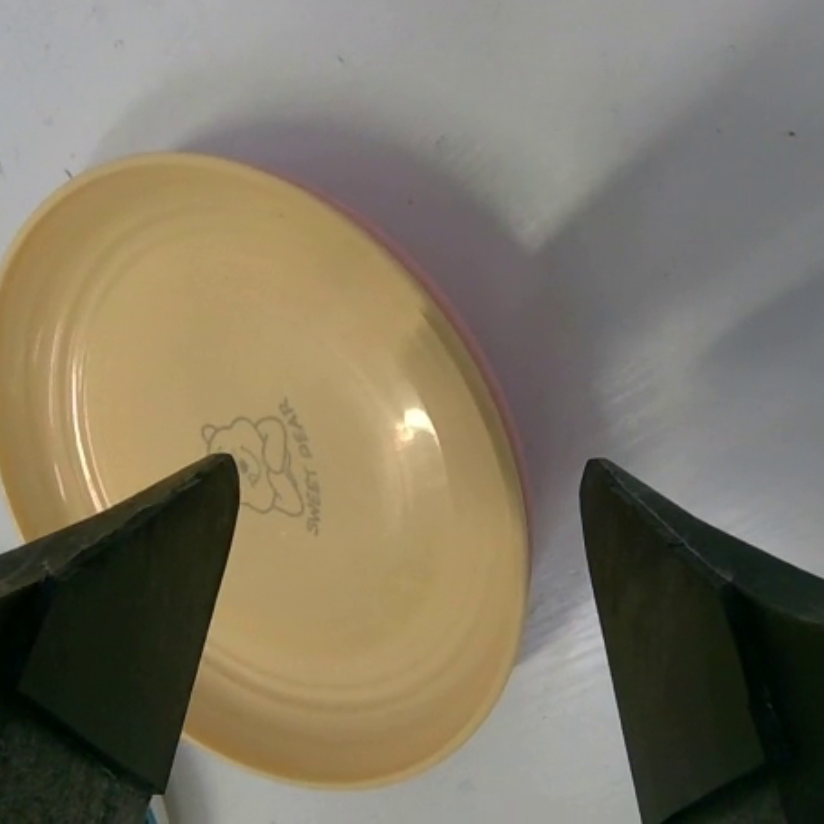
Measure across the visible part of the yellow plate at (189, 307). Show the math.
True span ≈ 19.3 cm
Edge pixels: (50, 200), (480, 720)
Span in the image = sqrt((480 - 50)^2 + (720 - 200)^2) = 675 px
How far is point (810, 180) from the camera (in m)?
0.16
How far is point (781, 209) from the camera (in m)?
0.17
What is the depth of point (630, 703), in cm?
11.3
